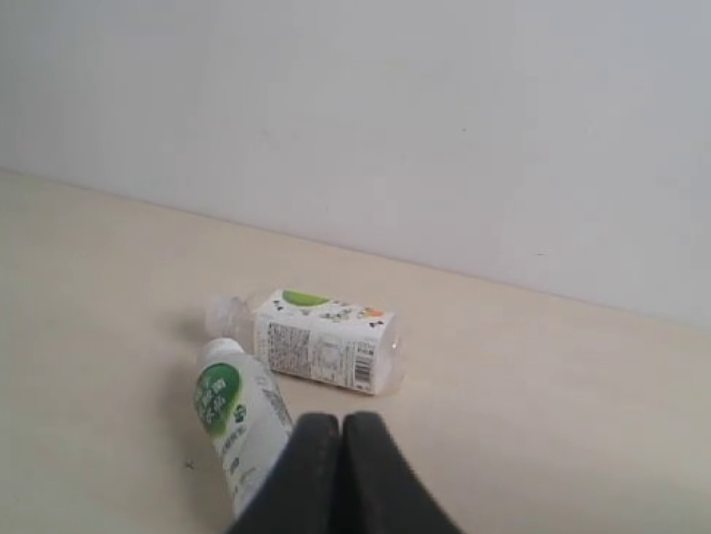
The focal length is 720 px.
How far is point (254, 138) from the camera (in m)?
0.88
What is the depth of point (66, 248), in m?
0.87
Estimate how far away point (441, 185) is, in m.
0.79
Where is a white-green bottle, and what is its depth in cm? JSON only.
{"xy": [239, 402], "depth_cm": 51.9}
